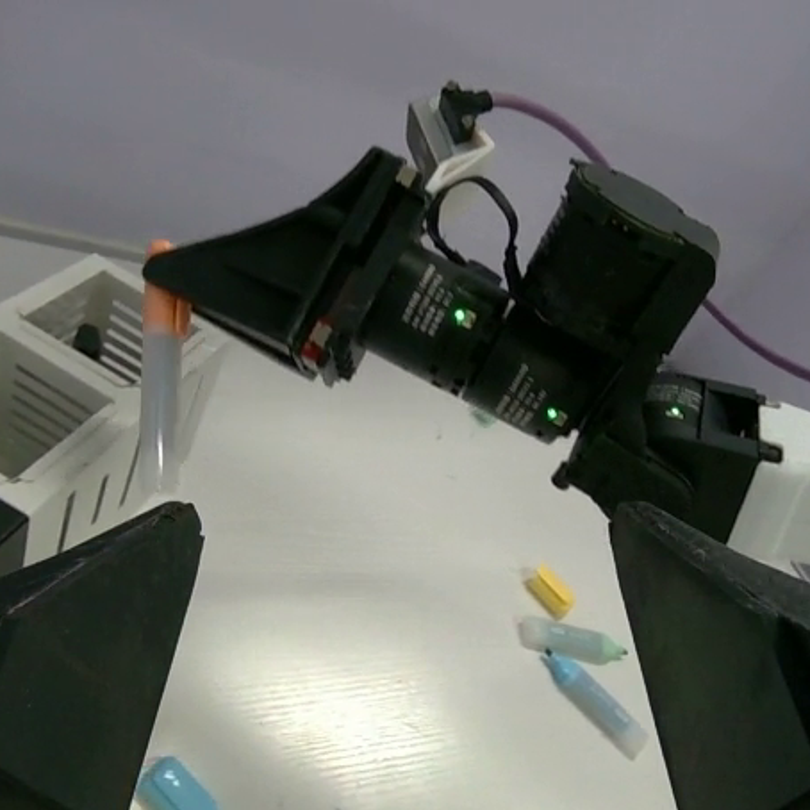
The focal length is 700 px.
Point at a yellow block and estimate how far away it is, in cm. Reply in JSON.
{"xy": [550, 587], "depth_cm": 60.6}
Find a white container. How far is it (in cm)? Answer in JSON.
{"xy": [34, 384], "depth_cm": 39.3}
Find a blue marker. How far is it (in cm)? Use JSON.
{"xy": [596, 696], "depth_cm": 55.2}
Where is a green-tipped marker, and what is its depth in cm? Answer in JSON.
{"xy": [570, 639], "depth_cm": 58.0}
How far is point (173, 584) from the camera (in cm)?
13.7
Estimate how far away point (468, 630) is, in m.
0.554
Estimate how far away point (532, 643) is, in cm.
57.1
